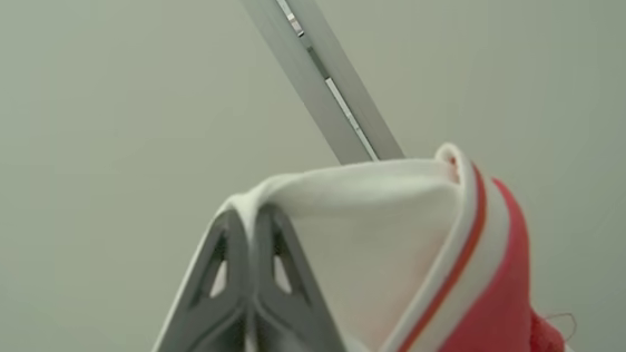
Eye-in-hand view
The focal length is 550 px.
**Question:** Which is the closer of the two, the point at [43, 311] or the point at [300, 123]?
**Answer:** The point at [300, 123]

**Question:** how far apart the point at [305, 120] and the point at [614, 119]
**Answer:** About 33.5 centimetres

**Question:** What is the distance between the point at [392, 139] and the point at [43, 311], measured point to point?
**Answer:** About 66.6 centimetres

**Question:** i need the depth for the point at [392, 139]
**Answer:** About 69.4 centimetres

